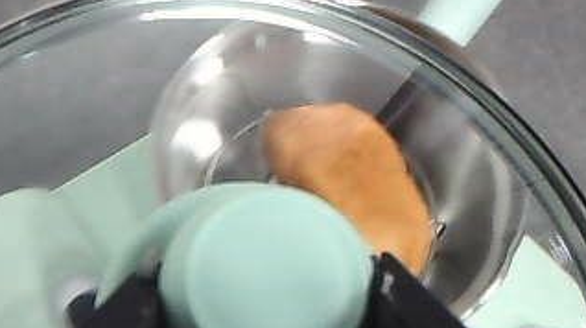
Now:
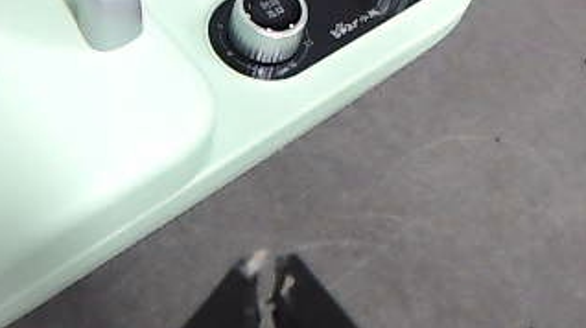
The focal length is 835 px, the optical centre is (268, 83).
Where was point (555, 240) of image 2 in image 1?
out of view
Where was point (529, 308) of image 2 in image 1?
out of view
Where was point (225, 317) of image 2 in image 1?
on the gripper
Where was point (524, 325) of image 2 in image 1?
out of view
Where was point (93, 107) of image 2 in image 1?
out of view
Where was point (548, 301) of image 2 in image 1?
out of view
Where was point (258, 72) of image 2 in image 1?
out of view
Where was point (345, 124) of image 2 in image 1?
out of view
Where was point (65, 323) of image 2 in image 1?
out of view
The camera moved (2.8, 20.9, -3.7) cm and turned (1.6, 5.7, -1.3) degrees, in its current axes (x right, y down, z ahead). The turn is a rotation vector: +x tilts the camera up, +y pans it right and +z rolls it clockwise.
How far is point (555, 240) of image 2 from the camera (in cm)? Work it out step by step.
Match in image 1: out of view, so can't triangulate
Depth ≈ 41.8 cm
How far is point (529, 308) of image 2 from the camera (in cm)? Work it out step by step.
Match in image 1: out of view, so can't triangulate
Depth ≈ 39.4 cm
